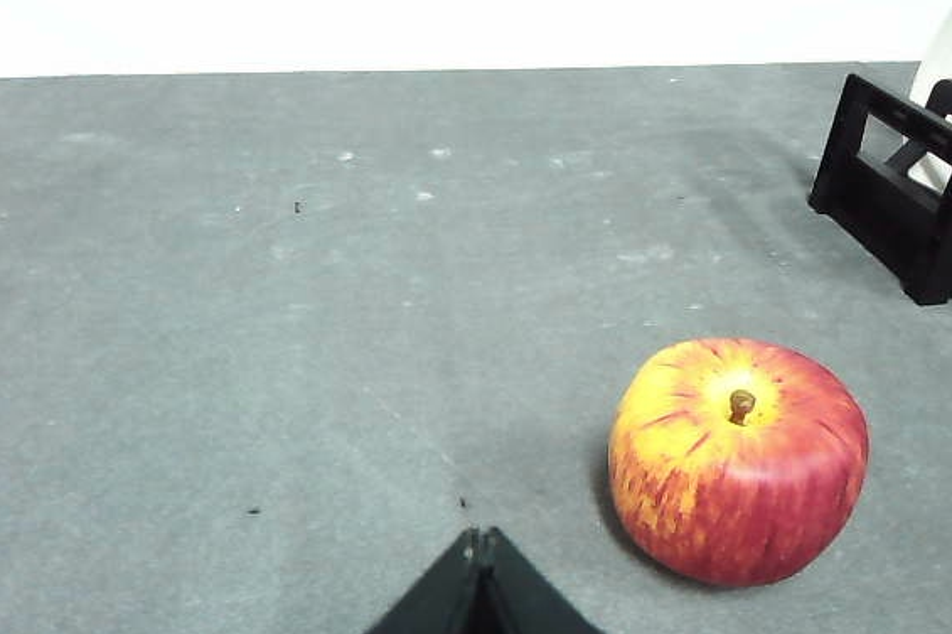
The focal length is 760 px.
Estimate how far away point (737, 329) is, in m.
0.364
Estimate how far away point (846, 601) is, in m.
0.242
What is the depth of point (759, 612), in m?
0.238
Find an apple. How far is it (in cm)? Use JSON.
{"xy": [740, 447], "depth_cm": 20.7}
